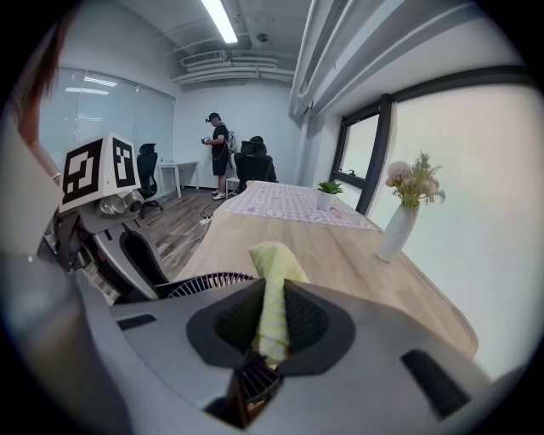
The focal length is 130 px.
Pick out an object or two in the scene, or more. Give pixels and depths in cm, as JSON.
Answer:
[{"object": "folded yellow cloth", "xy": [272, 293], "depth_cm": 9.6}, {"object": "person", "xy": [218, 158], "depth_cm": 246.4}]

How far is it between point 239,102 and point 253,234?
3379mm

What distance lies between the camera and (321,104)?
1656mm

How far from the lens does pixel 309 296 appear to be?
0.076 metres

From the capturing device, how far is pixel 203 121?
96.27 inches

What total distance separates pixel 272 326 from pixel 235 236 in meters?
0.299

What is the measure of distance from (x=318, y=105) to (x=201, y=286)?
2.708m

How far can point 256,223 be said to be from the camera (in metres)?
0.452

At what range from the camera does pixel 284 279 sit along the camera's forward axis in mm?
100

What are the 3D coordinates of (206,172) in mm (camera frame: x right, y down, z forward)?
(-1783, -1168, 2990)

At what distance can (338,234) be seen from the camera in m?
0.450

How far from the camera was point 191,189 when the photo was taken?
10.613 ft

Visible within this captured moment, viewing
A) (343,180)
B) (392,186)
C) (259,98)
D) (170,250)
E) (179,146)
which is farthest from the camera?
(179,146)

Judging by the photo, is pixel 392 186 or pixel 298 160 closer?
pixel 392 186

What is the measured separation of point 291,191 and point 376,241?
0.668 m

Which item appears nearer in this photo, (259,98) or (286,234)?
(286,234)

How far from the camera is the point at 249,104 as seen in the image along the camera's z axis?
7.573ft

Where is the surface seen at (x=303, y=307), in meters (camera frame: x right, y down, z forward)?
(0.019, 0.060, 0.074)
